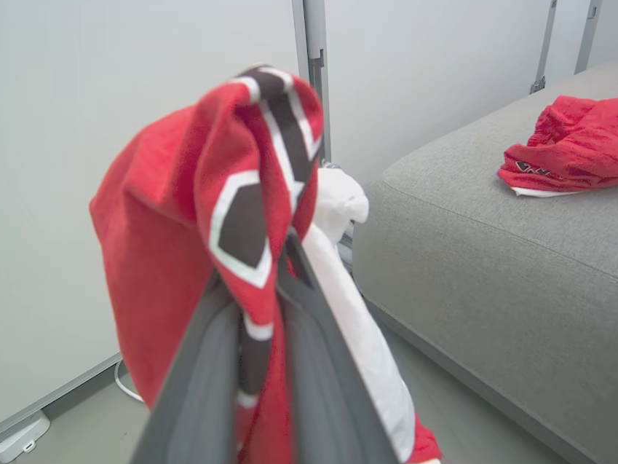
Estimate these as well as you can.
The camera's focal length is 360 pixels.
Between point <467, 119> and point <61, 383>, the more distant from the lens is point <467, 119>.
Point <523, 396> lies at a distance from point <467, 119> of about 0.96 m.
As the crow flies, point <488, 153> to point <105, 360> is 0.76 m.
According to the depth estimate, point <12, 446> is 0.58 m from the camera.
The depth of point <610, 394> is 0.38 m.
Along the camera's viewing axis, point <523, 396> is 0.48 m out.
